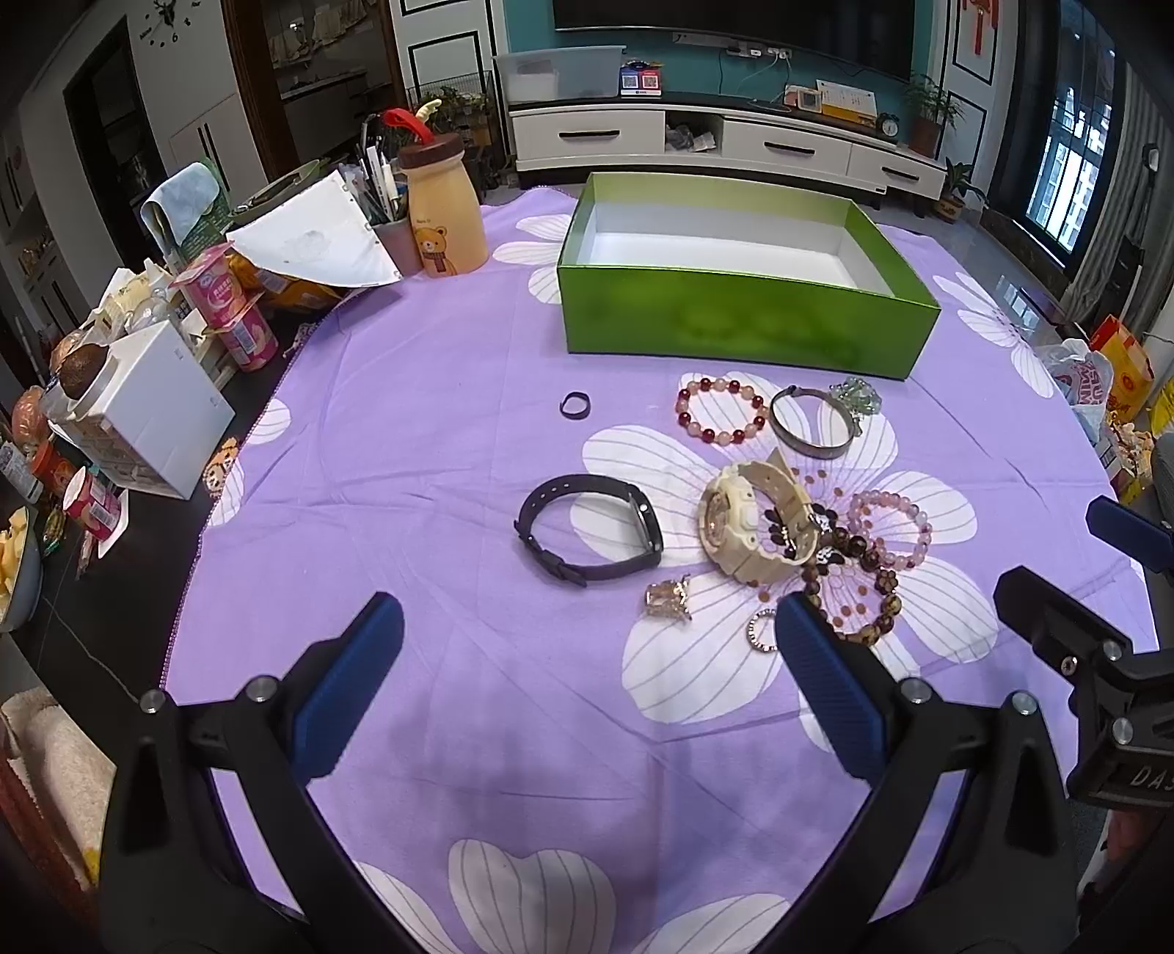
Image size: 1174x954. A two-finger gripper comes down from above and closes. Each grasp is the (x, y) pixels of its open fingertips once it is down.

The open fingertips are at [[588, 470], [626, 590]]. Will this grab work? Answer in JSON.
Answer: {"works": true}

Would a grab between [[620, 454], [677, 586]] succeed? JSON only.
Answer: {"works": false, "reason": "slips"}

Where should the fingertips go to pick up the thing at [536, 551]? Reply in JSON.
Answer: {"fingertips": [[503, 539], [671, 518]]}

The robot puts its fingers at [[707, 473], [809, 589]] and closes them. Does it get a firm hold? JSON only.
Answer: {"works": true}

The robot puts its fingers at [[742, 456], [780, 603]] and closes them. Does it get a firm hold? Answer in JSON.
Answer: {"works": true}

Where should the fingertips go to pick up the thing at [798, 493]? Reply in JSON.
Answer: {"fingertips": [[690, 483], [830, 558]]}

